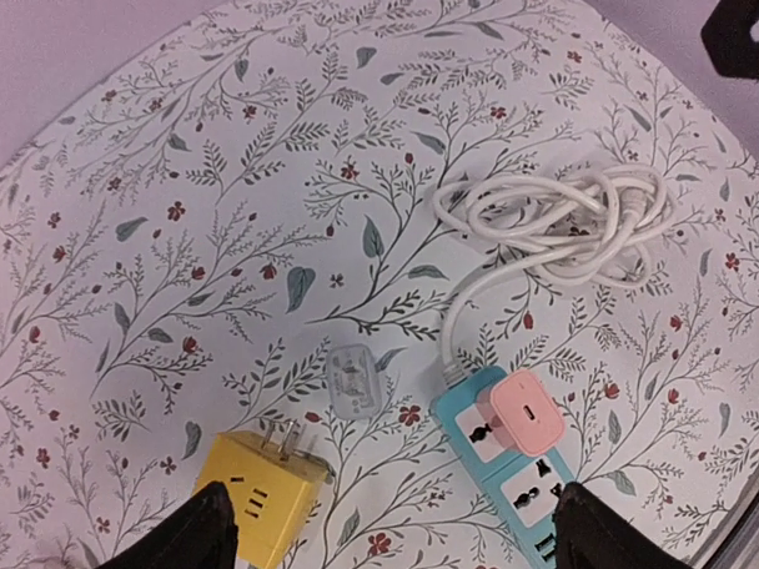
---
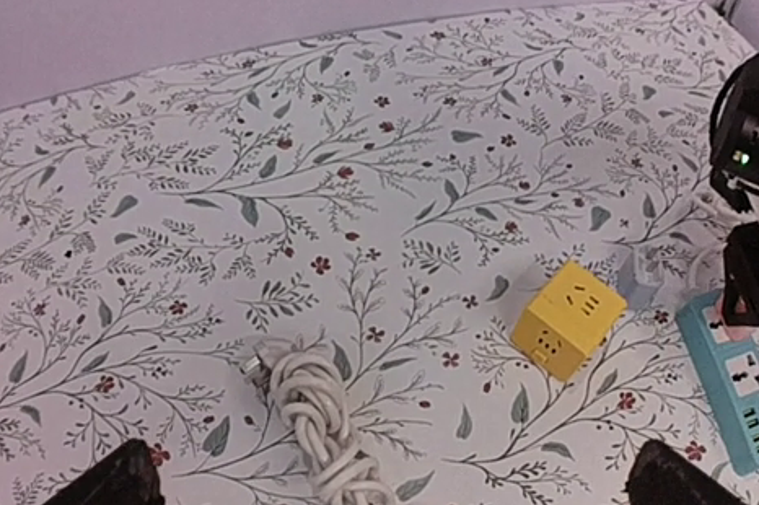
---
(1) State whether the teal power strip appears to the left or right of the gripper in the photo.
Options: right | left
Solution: right
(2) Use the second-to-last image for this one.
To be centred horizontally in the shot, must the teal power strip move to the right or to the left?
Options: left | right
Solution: left
